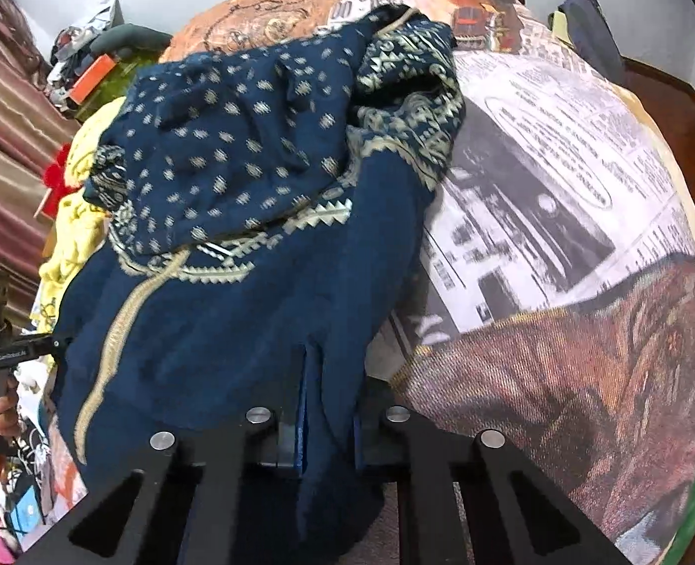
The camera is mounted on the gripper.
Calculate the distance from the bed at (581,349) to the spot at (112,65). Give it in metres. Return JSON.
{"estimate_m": 1.756}
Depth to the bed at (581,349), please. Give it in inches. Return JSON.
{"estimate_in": 4.4}
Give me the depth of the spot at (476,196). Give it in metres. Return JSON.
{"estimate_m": 0.171}
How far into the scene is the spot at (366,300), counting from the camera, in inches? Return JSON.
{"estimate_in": 4.3}
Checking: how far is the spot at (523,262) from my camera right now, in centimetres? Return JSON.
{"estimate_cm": 14.3}
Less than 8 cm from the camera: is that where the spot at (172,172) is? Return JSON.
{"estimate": false}
